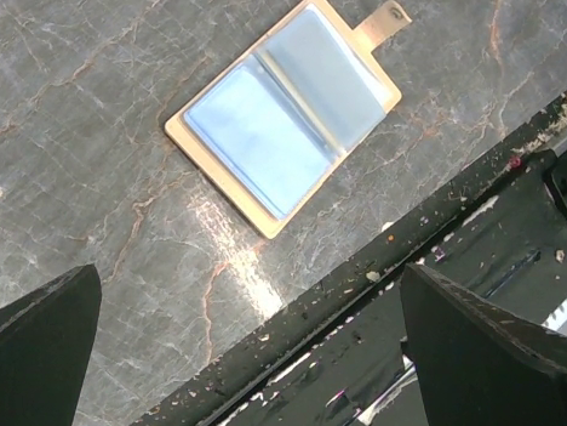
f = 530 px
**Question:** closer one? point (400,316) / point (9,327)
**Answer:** Point (9,327) is the nearer one.

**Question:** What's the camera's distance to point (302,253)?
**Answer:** The camera is 15 inches from point (302,253).

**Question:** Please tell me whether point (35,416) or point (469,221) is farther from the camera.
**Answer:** Point (469,221) is more distant.

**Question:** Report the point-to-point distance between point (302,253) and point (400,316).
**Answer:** It comes to 4 inches.

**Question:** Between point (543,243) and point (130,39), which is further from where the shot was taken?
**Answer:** Point (543,243), it's more distant.

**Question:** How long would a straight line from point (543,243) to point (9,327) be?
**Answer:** The distance is about 18 inches.

